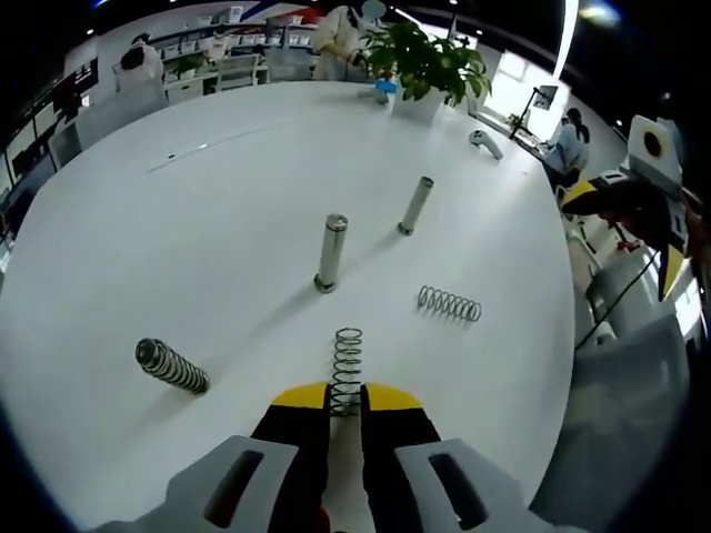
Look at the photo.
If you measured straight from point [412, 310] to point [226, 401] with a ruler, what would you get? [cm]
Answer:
13.8
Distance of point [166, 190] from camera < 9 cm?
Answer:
no
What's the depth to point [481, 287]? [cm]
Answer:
19.4
